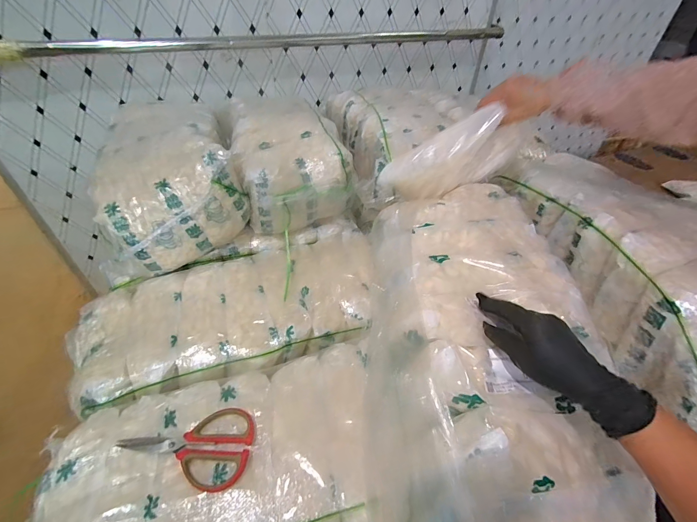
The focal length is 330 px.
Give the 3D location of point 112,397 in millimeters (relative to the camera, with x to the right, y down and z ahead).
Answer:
(-394, 227, 547)

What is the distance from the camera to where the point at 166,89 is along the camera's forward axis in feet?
3.650

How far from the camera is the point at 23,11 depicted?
0.861m

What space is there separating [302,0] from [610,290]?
4.004 feet

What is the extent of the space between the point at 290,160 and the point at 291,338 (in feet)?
1.334

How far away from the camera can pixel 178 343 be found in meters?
0.589

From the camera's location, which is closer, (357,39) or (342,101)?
(342,101)

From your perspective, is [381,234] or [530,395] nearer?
[530,395]

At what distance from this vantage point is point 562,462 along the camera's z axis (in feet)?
1.027

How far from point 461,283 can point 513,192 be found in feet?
1.405

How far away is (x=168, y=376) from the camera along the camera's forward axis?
56.7 centimetres

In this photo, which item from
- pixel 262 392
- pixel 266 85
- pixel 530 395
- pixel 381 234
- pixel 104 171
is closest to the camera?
pixel 530 395

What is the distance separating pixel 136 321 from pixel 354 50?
119.9 cm

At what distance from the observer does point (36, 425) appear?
1.324m

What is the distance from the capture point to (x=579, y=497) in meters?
0.306

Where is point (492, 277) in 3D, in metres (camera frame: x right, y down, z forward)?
(0.202, 0.024, 0.462)

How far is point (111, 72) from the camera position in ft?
3.337

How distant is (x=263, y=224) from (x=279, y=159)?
15.6 centimetres

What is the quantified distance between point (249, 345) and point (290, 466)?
0.715 ft

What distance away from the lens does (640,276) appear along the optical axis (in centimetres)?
50.8

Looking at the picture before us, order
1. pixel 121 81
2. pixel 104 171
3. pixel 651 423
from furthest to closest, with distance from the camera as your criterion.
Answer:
pixel 121 81
pixel 104 171
pixel 651 423

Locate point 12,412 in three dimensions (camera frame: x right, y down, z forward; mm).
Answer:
(-1348, 608, 1316)

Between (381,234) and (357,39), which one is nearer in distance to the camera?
(381,234)
